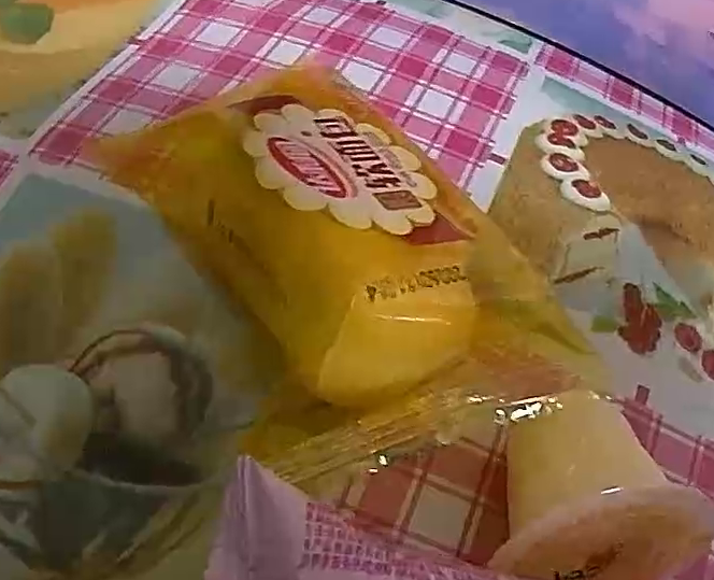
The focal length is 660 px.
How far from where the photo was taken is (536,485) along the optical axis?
0.110m

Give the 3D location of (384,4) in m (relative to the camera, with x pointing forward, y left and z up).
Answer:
(0.244, -0.009, 0.114)

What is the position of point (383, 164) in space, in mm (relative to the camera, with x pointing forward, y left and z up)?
(131, -5, 26)

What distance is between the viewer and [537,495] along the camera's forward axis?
0.108 metres

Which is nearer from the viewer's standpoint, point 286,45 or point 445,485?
point 445,485

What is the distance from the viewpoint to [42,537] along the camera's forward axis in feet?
0.402

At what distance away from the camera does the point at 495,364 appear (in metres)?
0.127

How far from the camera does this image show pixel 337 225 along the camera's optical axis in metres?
0.117

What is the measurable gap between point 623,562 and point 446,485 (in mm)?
43

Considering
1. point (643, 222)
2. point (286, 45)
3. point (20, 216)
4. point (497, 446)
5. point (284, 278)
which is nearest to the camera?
point (284, 278)

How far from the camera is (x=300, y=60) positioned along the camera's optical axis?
216mm

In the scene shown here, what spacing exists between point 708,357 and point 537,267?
0.187ft

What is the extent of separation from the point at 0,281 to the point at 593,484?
0.148 metres

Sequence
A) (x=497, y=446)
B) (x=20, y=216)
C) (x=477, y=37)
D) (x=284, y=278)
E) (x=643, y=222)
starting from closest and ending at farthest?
(x=284, y=278), (x=497, y=446), (x=20, y=216), (x=643, y=222), (x=477, y=37)

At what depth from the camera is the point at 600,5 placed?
0.755ft

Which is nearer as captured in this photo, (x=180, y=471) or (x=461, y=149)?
(x=180, y=471)

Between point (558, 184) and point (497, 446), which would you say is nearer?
point (497, 446)

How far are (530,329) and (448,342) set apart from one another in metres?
0.019

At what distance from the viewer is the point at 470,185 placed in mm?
193

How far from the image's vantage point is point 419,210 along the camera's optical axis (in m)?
0.125

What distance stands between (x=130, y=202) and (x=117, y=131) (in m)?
0.031

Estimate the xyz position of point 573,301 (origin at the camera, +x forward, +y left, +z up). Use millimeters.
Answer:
(175, -59, -2)

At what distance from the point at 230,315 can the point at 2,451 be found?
63 millimetres
